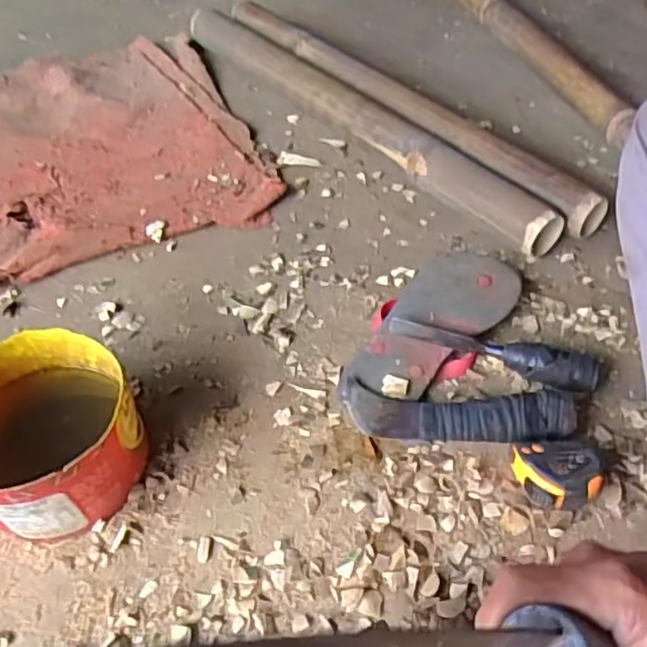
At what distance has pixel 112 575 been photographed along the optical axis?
0.528 m

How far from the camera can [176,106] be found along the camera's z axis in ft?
3.073

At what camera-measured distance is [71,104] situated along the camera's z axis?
93.7cm

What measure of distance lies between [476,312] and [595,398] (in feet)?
0.464

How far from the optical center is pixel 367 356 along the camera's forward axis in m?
0.630

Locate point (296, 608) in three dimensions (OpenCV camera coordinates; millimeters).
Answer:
(-21, 222, 505)

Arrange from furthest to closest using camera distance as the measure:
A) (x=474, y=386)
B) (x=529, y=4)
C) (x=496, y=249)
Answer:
(x=529, y=4), (x=496, y=249), (x=474, y=386)

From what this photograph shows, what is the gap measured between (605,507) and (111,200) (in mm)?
643

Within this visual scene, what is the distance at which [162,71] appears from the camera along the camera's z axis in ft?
3.286

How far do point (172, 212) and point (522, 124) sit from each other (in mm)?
478

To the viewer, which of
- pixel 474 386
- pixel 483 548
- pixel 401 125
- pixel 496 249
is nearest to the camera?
pixel 483 548

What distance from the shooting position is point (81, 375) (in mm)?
615

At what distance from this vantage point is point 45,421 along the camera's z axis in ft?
2.013

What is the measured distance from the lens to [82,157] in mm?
867

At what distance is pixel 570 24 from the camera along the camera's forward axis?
103.0cm

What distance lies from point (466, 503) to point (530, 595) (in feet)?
0.966

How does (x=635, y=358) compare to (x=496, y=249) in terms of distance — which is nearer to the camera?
(x=635, y=358)

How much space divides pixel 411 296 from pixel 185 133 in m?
0.422

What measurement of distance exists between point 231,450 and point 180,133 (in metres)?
0.488

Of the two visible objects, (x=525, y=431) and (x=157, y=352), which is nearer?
(x=525, y=431)

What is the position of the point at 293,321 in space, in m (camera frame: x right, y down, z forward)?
(-0.031, -0.002, 0.688)

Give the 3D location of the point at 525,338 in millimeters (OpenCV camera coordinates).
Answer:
(208, 16, 660)
